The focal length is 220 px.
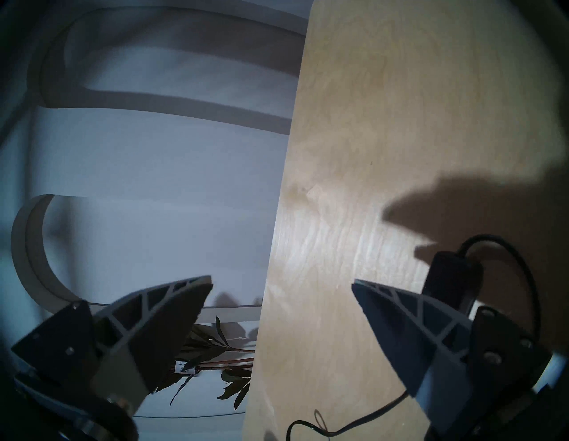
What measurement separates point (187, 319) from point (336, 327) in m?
0.17

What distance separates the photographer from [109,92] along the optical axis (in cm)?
115.4

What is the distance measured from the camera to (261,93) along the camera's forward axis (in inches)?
56.18

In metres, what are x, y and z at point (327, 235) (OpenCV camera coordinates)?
(0.052, 0.019, 0.245)

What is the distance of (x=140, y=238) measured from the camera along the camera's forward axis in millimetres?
1349

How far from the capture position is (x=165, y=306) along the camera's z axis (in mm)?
73

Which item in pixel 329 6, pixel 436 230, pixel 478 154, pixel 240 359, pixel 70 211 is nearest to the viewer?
pixel 478 154

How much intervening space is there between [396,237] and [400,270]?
0.03 m

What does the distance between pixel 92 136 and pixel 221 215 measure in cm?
89.6

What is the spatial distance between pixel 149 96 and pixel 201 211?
0.82m

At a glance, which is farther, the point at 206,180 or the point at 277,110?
the point at 277,110

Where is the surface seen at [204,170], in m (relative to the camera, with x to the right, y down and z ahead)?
(-0.452, -0.285, 1.246)

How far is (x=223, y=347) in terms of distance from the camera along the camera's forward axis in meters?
1.35

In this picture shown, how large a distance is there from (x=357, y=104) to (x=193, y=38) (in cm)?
163.1

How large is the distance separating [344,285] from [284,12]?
5.580 feet

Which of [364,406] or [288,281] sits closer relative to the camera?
[364,406]

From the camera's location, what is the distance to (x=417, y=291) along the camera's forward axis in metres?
0.13

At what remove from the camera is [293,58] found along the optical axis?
1431 mm

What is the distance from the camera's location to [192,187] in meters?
1.25

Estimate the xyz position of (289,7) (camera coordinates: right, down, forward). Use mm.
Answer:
(52, -1362, 1171)

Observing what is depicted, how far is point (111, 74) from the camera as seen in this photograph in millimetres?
1131

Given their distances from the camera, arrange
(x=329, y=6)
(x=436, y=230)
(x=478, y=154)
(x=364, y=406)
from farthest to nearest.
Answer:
(x=329, y=6) > (x=364, y=406) > (x=436, y=230) > (x=478, y=154)

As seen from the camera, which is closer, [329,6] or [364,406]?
[364,406]
